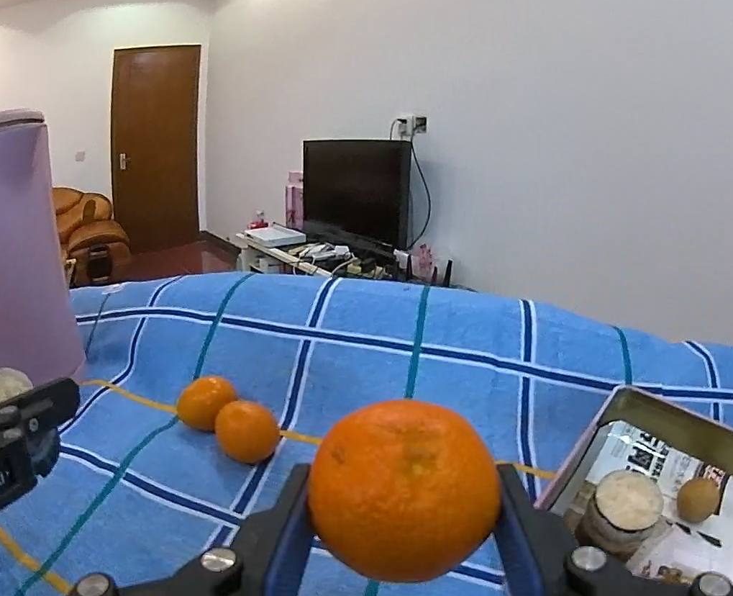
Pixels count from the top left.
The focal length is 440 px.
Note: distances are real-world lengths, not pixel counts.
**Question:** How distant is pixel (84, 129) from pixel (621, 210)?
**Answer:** 14.2 ft

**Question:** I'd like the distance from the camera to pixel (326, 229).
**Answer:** 7.2 ft

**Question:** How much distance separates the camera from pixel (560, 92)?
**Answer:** 4.0 ft

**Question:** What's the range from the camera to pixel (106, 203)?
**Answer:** 10.8 ft

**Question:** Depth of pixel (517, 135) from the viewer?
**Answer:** 4.6 ft

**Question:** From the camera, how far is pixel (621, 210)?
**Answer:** 3.7 ft

